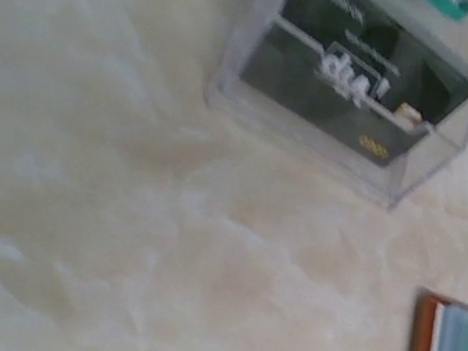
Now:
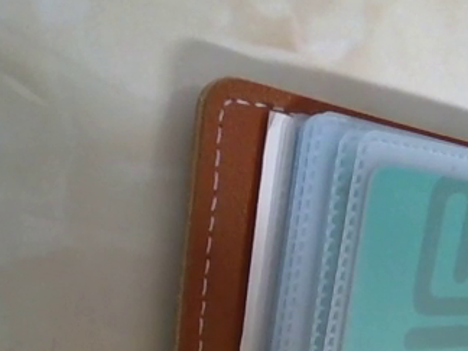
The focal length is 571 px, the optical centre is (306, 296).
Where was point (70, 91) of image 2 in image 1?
[385, 296]
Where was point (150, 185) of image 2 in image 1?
[400, 323]
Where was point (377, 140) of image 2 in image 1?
[463, 313]
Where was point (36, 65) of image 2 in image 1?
[379, 290]
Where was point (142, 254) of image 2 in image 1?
[397, 342]
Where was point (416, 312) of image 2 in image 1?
out of view
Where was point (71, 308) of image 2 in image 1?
out of view
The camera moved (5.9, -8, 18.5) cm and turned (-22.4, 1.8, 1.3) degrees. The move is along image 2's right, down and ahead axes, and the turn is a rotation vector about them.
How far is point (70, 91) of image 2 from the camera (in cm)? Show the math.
Same point in image 1: (385, 296)
Lens distortion: small
With the camera's turn undone = (385, 296) rotated by (22.4, -1.8, -1.3) degrees = (370, 59)
Shift in x = 370 − 70 = 300 px
Pixels from centre = 370 − 306 = 64 px
Depth = (focal length × move right − pixels from centre × move ahead) / shift = (571 × 5.9 − 64 × 18.5) / 300 = (3368.9 − 1184) / 300 = 2184.9 / 300 = 7.3 cm
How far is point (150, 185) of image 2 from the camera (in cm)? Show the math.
Same point in image 1: (400, 323)
Lens distortion: small
With the camera's turn undone = (400, 323) rotated by (22.4, -1.8, -1.3) degrees = (385, 90)
Shift in x = 385 − 150 = 235 px
Pixels from centre = 385 − 306 = 79 px
Depth = (focal length × move right − pixels from centre × move ahead) / shift = (571 × 5.9 − 79 × 18.5) / 235 = (3368.9 − 1461.5) / 235 = 1907.4 / 235 = 8.1 cm
